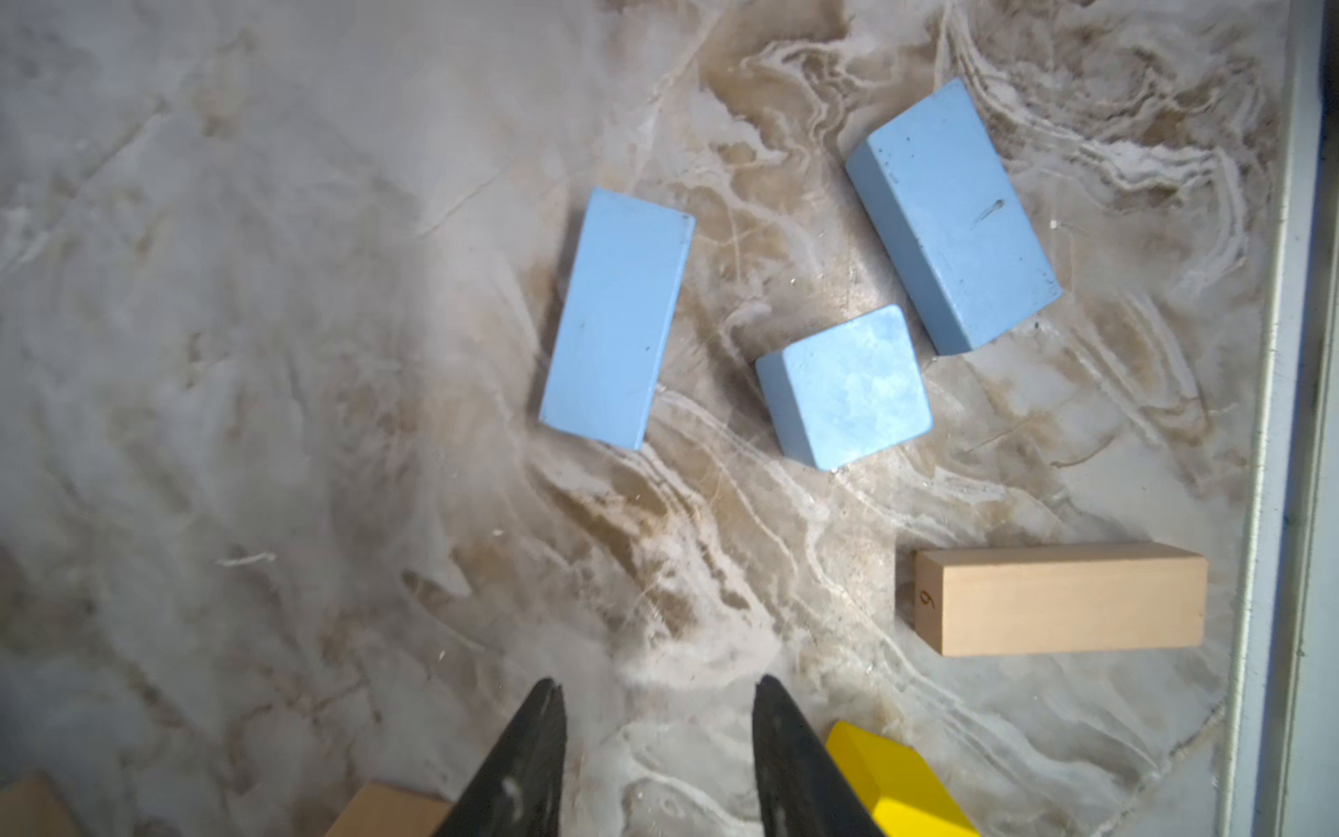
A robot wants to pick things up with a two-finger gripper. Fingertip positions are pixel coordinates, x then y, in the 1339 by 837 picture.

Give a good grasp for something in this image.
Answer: [[534, 302], [704, 350]]

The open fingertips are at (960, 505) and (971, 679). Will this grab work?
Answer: Yes

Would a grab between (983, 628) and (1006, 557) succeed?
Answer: No

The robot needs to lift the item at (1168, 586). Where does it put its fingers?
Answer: [[1040, 670], [1043, 511]]

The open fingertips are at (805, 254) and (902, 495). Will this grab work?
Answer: Yes

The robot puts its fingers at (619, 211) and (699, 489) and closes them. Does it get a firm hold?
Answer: No

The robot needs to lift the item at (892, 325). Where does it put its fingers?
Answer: [[778, 266], [863, 513]]

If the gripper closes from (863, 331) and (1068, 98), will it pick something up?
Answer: No

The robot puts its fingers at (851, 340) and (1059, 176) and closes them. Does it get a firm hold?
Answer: No

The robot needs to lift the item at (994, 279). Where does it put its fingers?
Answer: [[879, 110], [992, 354]]

